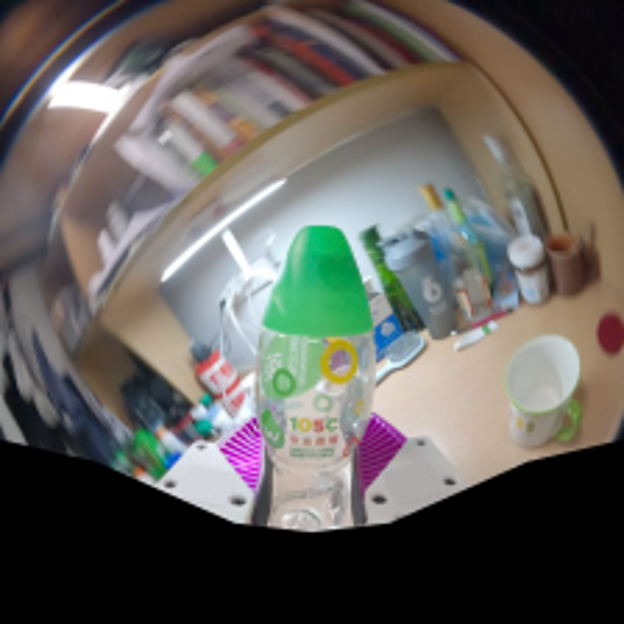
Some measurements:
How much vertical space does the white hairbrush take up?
2.7cm
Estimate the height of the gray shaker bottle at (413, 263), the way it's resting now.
19.9cm
